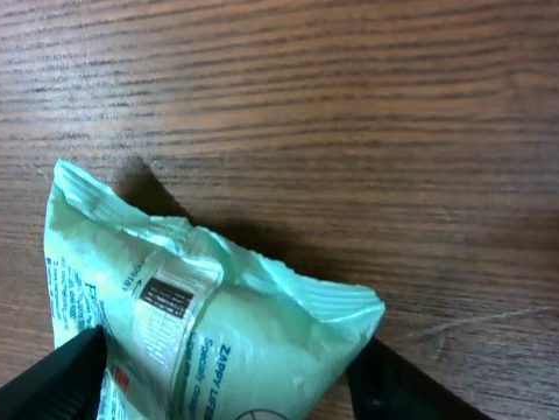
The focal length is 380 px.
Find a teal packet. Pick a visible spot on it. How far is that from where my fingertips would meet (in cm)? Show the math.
Where the fingertips would meet: pixel (226, 347), depth ≈ 9.5 cm
Teal packet: pixel (236, 336), depth ≈ 7.4 cm
Forward = object depth − fingertip depth = 7.4 − 9.5 = -2.1 cm
Right of the fingertips ≈ 0.2 cm
Down from the fingertips ≈ -1.0 cm
Total distance = √(forward² + right² + down²) = √((-2.1)² + 0.2² + (-1.0)²) = 2.3 cm
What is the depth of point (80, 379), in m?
0.080
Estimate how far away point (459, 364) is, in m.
0.091
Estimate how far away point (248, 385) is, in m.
0.074
